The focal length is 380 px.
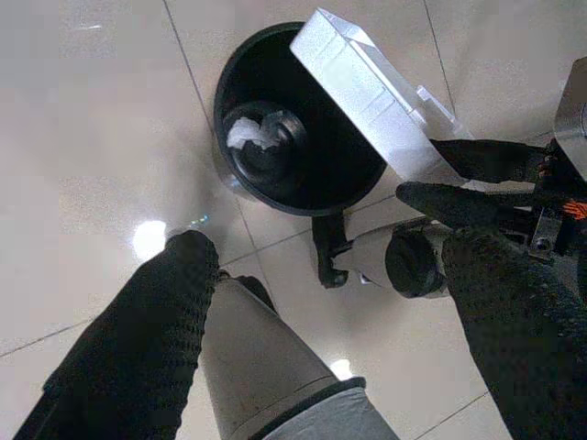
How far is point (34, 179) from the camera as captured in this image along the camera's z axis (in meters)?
0.56

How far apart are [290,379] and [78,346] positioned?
0.14 m

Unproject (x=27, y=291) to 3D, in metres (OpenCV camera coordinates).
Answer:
(-0.405, 0.108, 0.555)

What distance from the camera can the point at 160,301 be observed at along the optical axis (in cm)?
7.1

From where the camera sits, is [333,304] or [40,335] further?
[333,304]

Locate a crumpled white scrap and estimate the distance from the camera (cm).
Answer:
(249, 134), 66.0 cm

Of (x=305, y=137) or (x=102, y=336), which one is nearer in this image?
(x=102, y=336)

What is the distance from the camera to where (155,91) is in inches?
23.82

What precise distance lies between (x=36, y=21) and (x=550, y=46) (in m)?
1.08

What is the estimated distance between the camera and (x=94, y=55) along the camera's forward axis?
1.887 ft

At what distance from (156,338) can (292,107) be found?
0.64 m

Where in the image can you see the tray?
(362, 82)

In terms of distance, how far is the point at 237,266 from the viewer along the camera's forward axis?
2.160 ft

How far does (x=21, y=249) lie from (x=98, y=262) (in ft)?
0.35

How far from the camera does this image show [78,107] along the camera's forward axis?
57.1cm

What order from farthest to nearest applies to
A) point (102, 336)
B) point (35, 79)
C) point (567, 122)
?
point (35, 79) > point (567, 122) > point (102, 336)

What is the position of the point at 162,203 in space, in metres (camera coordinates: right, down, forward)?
(-0.221, -0.025, 0.616)

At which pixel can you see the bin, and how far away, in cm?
[229,73], 44.0 cm

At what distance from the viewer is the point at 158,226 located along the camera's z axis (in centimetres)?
61.5

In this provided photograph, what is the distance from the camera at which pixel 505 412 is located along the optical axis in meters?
0.07
